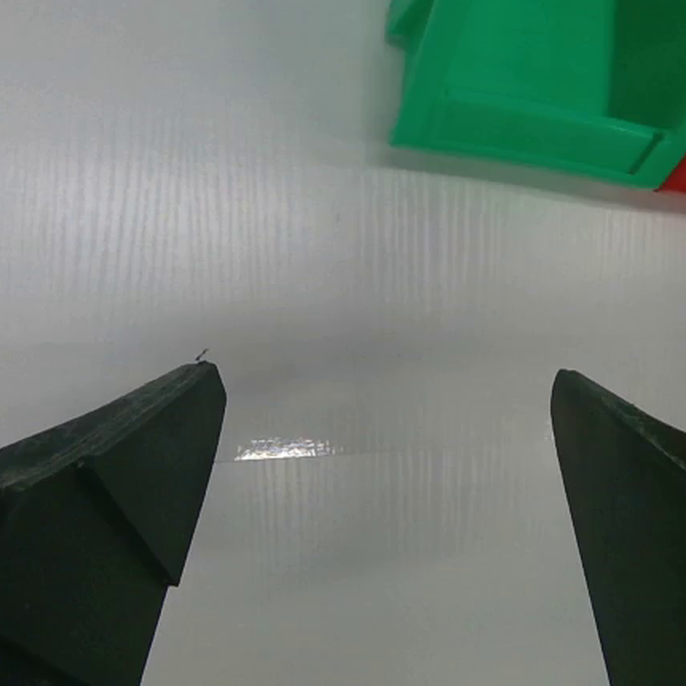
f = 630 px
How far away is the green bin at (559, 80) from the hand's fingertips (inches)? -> About 7.6 in.
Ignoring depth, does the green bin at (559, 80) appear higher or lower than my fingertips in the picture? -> Higher.
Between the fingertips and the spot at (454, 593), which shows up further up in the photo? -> The fingertips.
